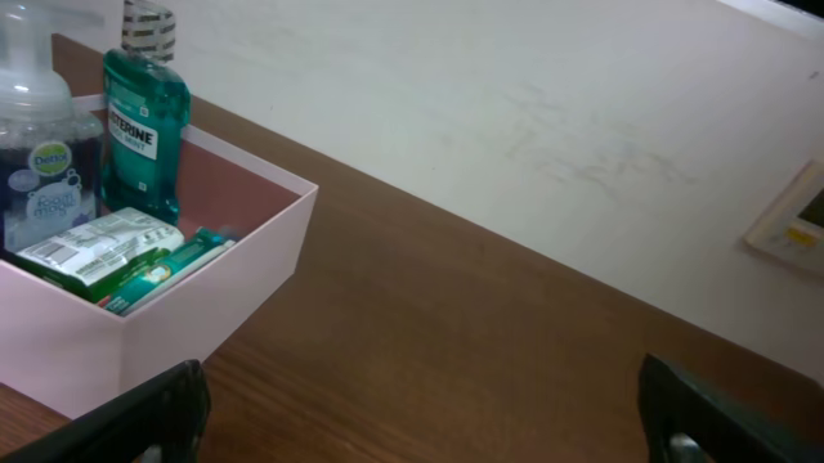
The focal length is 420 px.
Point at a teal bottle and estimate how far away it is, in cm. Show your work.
Pixel: (147, 91)
Edges: (109, 111), (188, 113)
Apparent span = sqrt((188 - 109)^2 + (113 - 111)^2) = 79 px
True span: about 6.1 cm
Distance from the camera = focal length * true span / apparent span = 420 * 6.1 / 79 = 32.4 cm
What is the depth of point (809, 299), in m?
0.563
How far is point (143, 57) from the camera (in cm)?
29.2
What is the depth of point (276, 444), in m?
0.246
